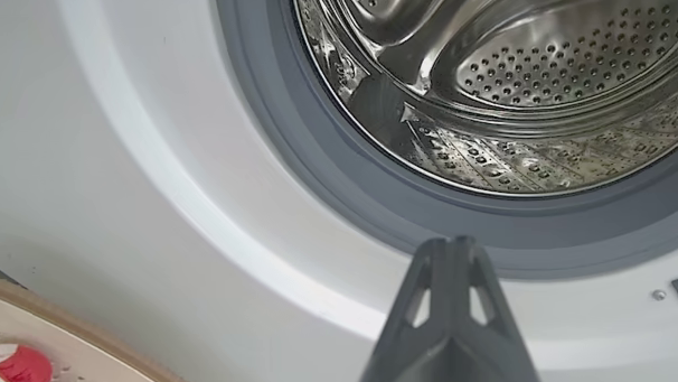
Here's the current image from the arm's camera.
| depth separation the spot at x=581, y=290 to the spot at x=66, y=197 (m) | 0.06 |
| less depth (the spot at x=508, y=50 vs the spot at x=566, y=263) | spot at x=566, y=263 |
| the spot at x=341, y=3 camera range (m) | 0.70 |
| the spot at x=402, y=63 depth (from camera) (m) | 0.73 |
| distance from camera to the spot at x=106, y=183 (m) | 0.41 |
| straight-line distance the spot at x=566, y=263 to the spot at x=341, y=3 (m) | 0.47 |
